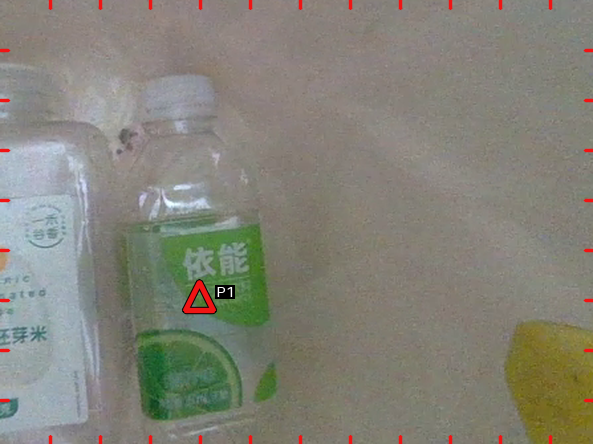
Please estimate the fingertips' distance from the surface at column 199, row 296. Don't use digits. five inches
